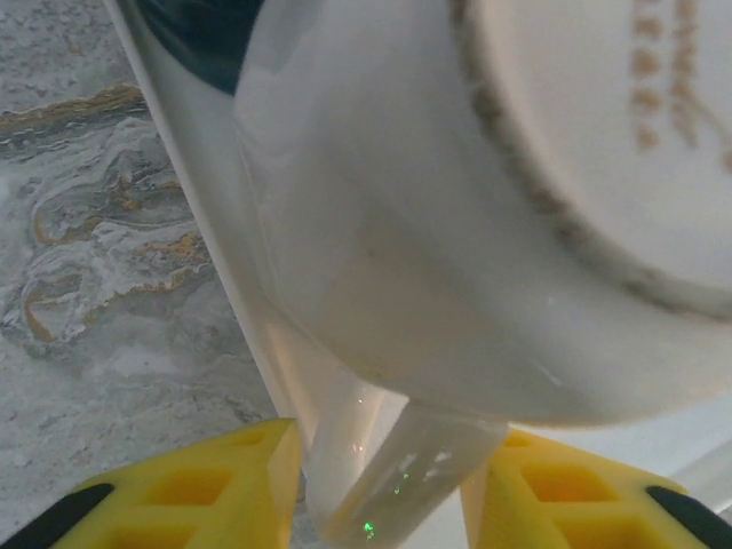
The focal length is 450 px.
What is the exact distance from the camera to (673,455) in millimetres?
160

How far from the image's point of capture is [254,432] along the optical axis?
0.082 m

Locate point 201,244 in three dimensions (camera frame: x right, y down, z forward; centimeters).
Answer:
(-5.1, -0.9, 13.3)

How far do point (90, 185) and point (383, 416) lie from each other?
0.349 ft

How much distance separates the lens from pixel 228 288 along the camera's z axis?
0.130 meters

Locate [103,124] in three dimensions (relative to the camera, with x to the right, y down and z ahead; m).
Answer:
(-0.078, -0.044, 0.129)

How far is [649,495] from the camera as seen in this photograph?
6.0cm

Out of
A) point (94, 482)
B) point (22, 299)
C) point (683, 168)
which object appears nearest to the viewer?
point (683, 168)

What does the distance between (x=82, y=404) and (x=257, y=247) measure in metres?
0.066

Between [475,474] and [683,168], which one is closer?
[683,168]

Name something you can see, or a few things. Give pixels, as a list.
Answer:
- cream mug (456, 228)

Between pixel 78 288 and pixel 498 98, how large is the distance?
0.134 m

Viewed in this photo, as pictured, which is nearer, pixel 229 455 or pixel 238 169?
pixel 229 455

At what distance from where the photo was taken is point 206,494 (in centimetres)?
7.2

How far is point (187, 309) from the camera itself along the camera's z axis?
5.19 inches

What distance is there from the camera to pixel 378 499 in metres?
0.074

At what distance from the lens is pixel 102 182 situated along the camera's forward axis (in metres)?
0.129
